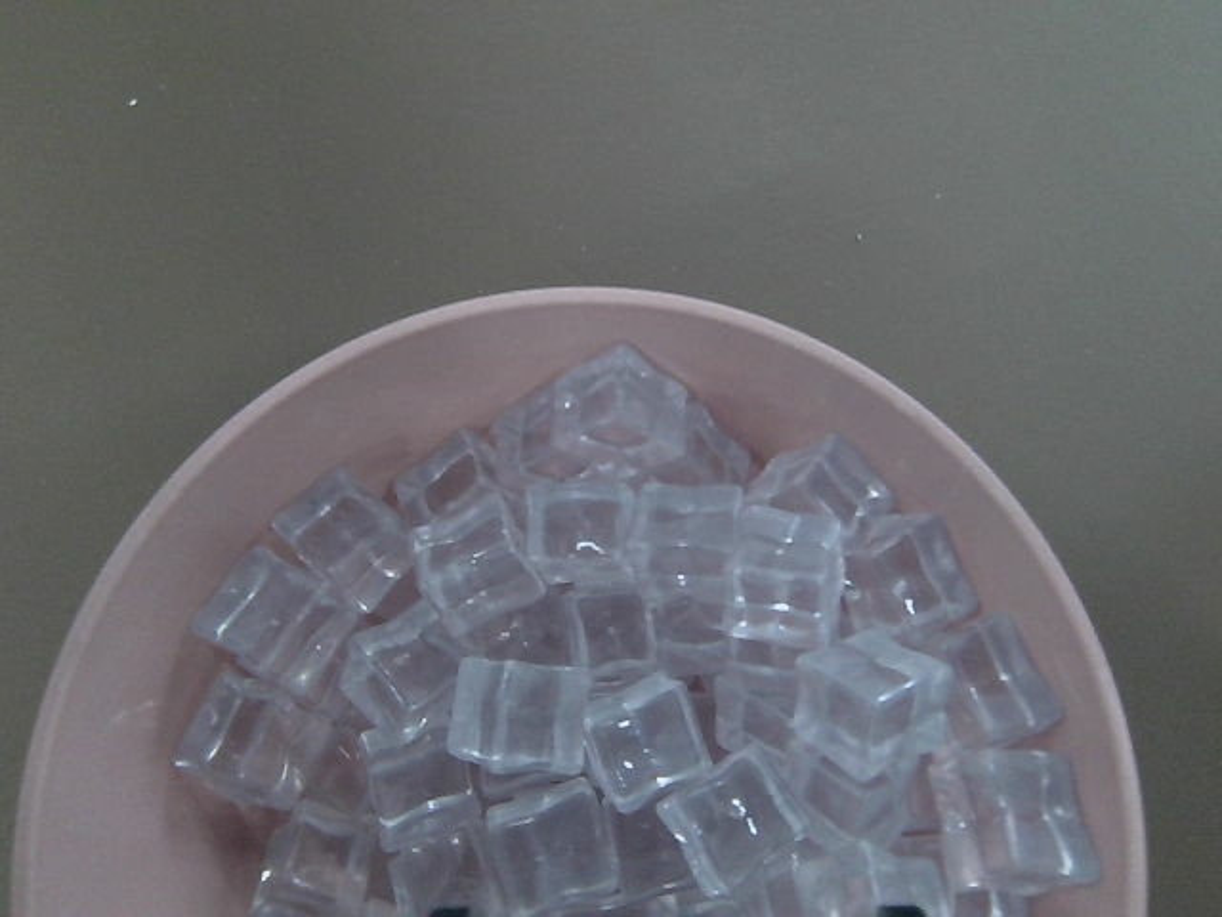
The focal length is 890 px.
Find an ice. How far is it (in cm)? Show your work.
Pixel: (516, 721)
Edges: (453, 712), (578, 724)
Apparent size = √((578 - 453)² + (724 - 712)²) = 126 px
True size ≈ 2.7 cm
Depth = focal length · true size / apparent size = 890 · 2.7 / 126 = 19.1 cm
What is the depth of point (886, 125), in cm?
30.5
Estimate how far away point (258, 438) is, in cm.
17.4
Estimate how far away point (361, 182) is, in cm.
28.7
